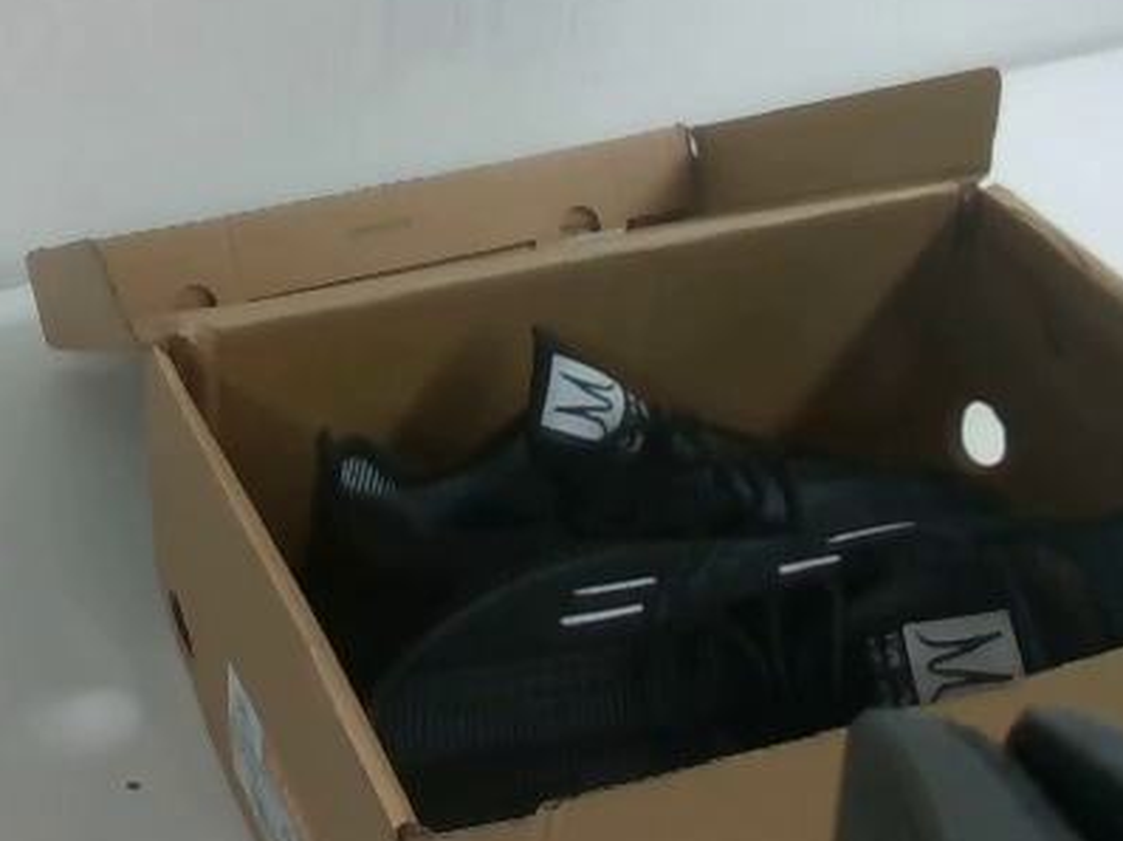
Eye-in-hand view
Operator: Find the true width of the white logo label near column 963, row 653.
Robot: 1.8 cm
